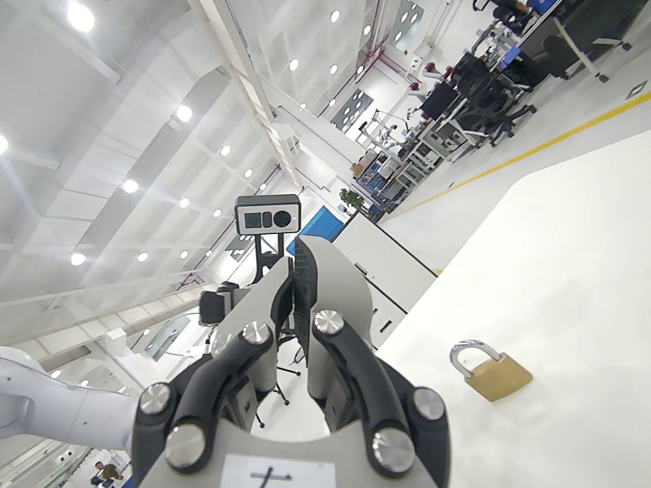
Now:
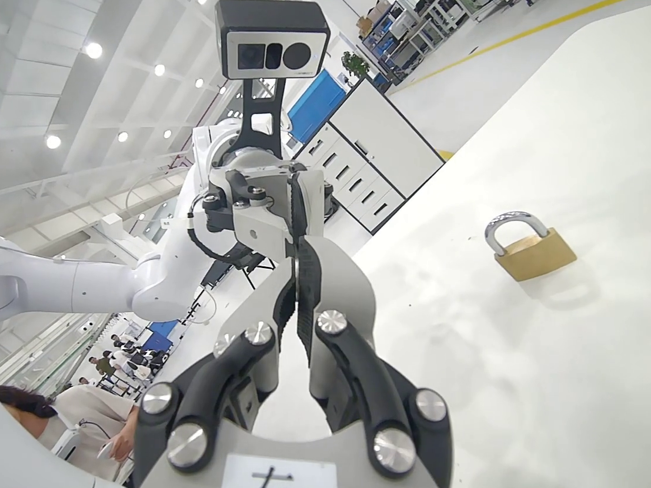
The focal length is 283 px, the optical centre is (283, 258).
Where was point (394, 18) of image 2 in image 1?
[381, 163]
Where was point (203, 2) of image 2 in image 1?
[225, 154]
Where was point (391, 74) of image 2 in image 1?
[384, 205]
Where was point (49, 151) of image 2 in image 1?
[72, 267]
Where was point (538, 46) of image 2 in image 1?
[506, 178]
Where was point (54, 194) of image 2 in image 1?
[66, 307]
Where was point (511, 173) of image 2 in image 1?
[477, 300]
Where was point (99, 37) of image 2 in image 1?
[136, 177]
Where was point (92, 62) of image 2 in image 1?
[127, 195]
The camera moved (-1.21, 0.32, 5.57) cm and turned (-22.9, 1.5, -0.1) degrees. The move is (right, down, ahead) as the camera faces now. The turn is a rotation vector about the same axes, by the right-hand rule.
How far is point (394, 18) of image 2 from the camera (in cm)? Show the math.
Same point in image 1: (381, 163)
Lens distortion: too large to triangulate
Depth ≈ 428.2 cm
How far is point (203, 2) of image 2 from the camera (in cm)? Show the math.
Same point in image 1: (225, 154)
Lens distortion: too large to triangulate
Depth ≈ 384.3 cm
